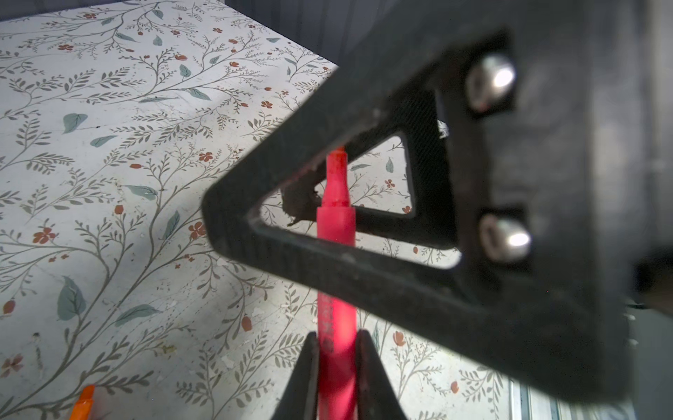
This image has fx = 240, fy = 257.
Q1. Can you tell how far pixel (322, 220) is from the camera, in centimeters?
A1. 8.7 centimeters

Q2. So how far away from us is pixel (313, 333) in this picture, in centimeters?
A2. 8.9 centimeters

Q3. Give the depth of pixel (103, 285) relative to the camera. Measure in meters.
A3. 0.178 meters

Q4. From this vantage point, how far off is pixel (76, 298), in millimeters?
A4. 170 millimeters

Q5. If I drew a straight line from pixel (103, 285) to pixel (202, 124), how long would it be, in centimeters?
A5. 19.2 centimeters

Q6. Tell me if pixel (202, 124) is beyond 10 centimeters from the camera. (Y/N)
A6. Y

